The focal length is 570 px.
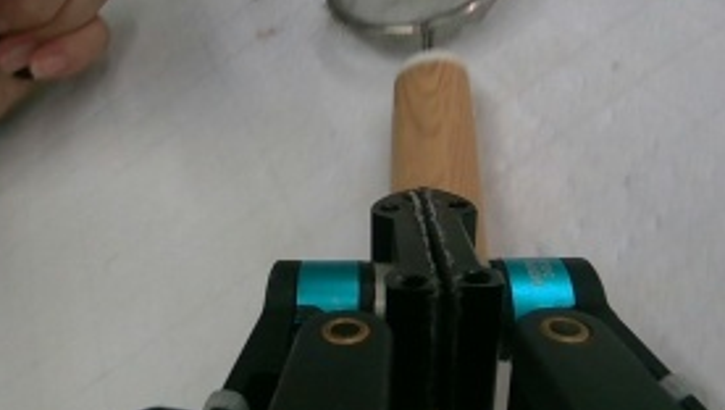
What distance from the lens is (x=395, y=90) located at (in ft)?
0.530

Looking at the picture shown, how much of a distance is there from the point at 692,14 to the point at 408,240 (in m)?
0.118

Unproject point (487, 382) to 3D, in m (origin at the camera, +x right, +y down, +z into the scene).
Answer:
(0.017, 0.024, 0.075)

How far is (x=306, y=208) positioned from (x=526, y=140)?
6.5 centimetres

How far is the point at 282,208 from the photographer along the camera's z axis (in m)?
0.174

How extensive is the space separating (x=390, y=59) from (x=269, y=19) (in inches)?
2.69

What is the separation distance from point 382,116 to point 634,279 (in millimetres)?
88

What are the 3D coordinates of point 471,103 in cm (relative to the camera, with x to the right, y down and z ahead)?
(3.0, -2.8, 15.8)

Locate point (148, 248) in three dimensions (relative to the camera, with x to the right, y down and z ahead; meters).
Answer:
(-0.071, 0.014, 0.189)

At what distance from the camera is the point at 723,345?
108 mm

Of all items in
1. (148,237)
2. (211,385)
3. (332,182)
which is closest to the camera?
(211,385)

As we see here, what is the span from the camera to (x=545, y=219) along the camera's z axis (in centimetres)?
13.7

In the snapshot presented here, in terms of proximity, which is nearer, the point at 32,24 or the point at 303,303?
the point at 303,303

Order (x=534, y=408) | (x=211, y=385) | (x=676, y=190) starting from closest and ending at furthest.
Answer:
(x=534, y=408) → (x=676, y=190) → (x=211, y=385)

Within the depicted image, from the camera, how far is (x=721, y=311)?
0.366 feet

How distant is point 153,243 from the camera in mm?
189

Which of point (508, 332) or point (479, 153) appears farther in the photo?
point (479, 153)

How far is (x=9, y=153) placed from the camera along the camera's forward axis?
262 millimetres

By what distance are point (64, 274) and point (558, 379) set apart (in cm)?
18.9

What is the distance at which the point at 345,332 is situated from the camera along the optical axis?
0.069 m

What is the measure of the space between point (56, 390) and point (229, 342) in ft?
0.206

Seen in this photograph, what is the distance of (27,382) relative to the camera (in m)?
0.179

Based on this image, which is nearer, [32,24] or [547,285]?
[547,285]
